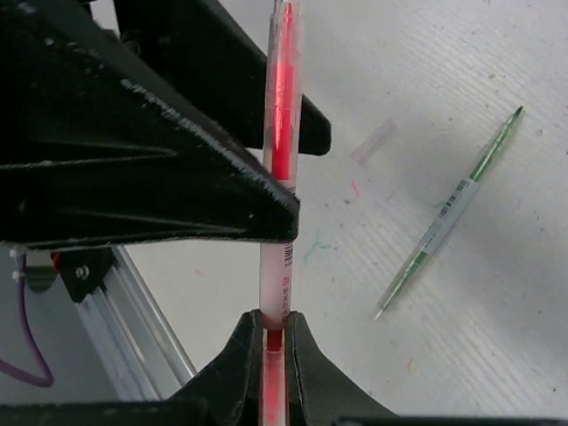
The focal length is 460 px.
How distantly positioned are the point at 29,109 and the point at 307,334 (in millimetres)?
86

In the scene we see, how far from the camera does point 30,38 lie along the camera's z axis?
9.6 cm

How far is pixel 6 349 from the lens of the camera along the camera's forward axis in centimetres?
53.5

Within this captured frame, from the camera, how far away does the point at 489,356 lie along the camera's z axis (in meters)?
0.246

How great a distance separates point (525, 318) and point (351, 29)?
20.9 cm

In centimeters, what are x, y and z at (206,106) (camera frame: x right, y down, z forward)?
(-2.8, -3.9, 16.6)

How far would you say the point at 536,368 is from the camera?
0.766 feet

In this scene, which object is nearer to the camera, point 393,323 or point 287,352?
point 287,352

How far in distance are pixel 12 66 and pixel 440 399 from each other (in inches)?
10.19

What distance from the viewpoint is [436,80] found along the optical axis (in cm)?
27.5

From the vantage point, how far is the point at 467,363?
0.828ft

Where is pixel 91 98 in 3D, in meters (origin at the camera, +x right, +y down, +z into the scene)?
(-0.044, -0.026, 0.104)

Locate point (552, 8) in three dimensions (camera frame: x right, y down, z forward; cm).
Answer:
(14.1, -10.8, 24.4)

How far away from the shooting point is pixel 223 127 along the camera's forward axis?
6.65 inches

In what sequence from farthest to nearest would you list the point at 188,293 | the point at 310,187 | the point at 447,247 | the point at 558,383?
the point at 188,293
the point at 310,187
the point at 447,247
the point at 558,383

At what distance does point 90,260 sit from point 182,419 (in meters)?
0.448

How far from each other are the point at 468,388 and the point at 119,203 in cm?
22.1

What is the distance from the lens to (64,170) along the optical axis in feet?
0.375

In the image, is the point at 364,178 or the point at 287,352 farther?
the point at 364,178

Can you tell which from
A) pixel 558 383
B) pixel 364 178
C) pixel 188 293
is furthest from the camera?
pixel 188 293

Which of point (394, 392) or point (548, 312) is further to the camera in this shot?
point (394, 392)

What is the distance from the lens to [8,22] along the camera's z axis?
0.310ft

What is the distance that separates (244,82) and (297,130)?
42 millimetres
